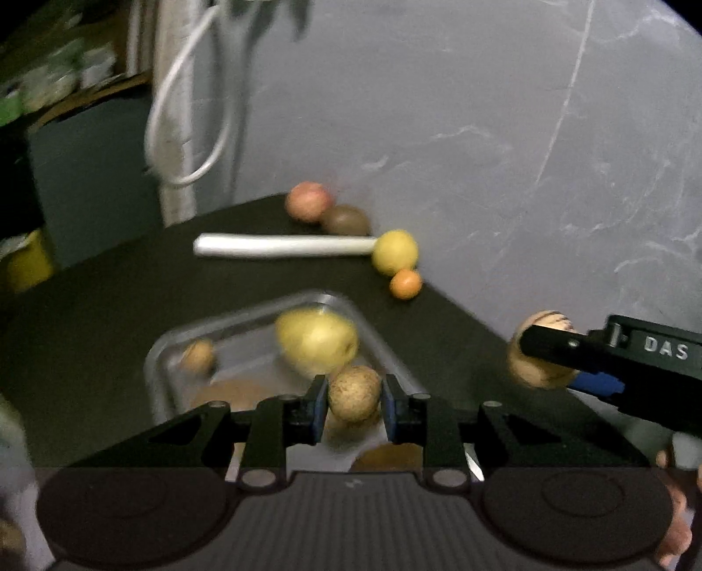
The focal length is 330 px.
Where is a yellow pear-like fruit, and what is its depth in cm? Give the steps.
Location: (317, 339)
Edges: (280, 347), (357, 332)
Apparent size = sqrt((357 - 280)^2 + (347 - 332)^2) = 78 px
Actual size ≈ 6.4 cm
Distance from the camera = focal length * actual size / apparent size = 330 * 6.4 / 78 = 27.1 cm
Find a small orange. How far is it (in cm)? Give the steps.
Location: (406, 284)
Edges: (392, 294), (420, 274)
Apparent size = sqrt((420 - 392)^2 + (294 - 274)^2) = 34 px
Actual size ≈ 3.8 cm
Distance from the camera = focal length * actual size / apparent size = 330 * 3.8 / 34 = 36.9 cm
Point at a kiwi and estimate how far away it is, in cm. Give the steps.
Location: (345, 220)
Edges: (321, 219), (370, 221)
Apparent size = sqrt((370 - 321)^2 + (221 - 219)^2) = 49 px
Actual size ≈ 6.4 cm
Distance from the camera = focal length * actual size / apparent size = 330 * 6.4 / 49 = 43.1 cm
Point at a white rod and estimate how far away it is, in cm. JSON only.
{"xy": [281, 245], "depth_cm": 37.8}
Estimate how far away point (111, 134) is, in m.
0.631
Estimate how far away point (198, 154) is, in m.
0.592
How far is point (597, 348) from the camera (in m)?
0.119
